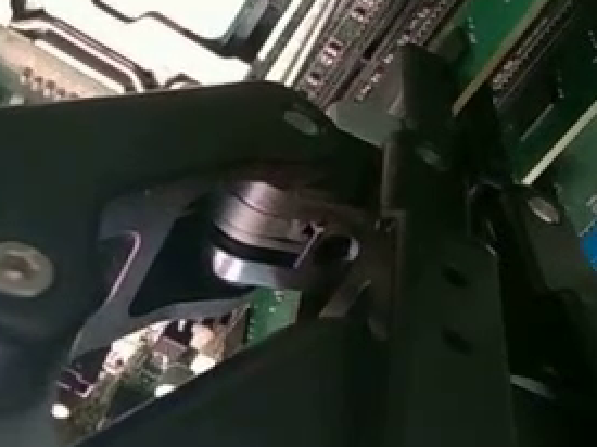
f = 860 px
Is point column 218, row 224 more distant from the camera than 6.2 centimetres? Yes
What's the distance from my viewpoint to point column 326, row 20 in cm? A rough figure will do. 17 centimetres
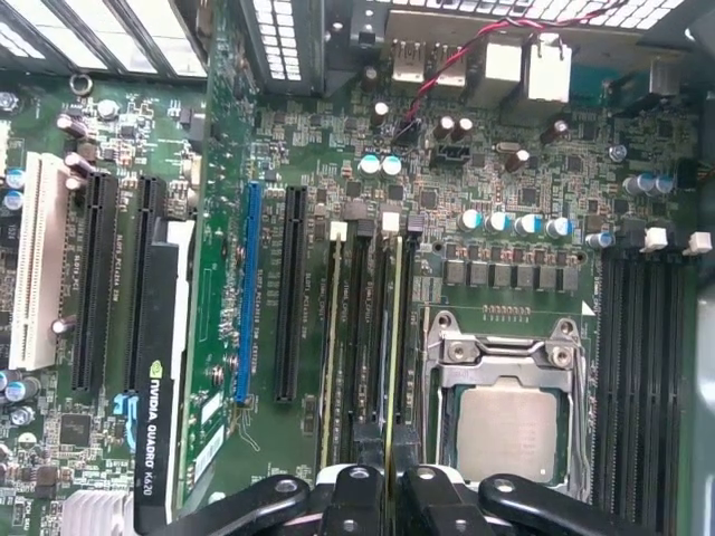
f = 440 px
Is point column 307, row 506 more distant from the camera than 5.7 centimetres? Yes
What's the distance from my viewpoint to point column 266, row 40 in cm? A rough figure will do. 15 centimetres
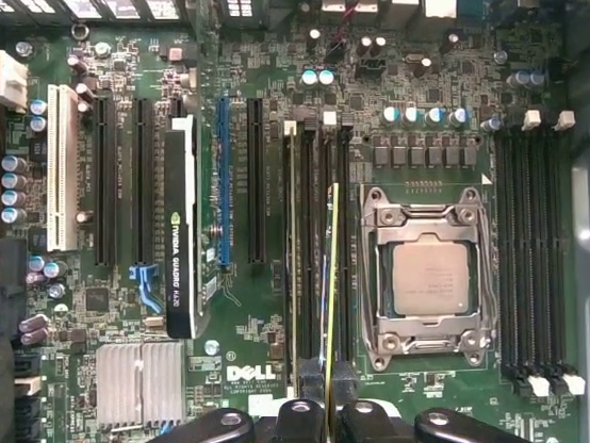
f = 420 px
Is point column 192, row 121 more distant from the camera than 10 centimetres? Yes
What's the distance from my viewpoint to point column 199, row 222 in cm? A rough figure will do. 16 centimetres
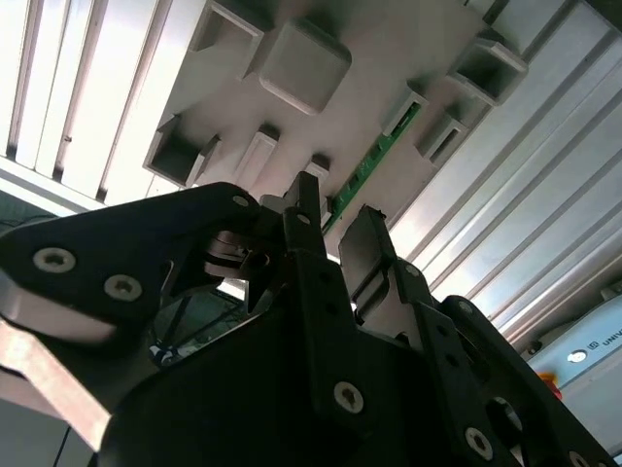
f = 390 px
Is point column 73, row 316 more distant from the camera than 3 centimetres? Yes
What's the distance from my viewpoint to point column 407, row 53 in cm? A rough figure will do. 27 centimetres
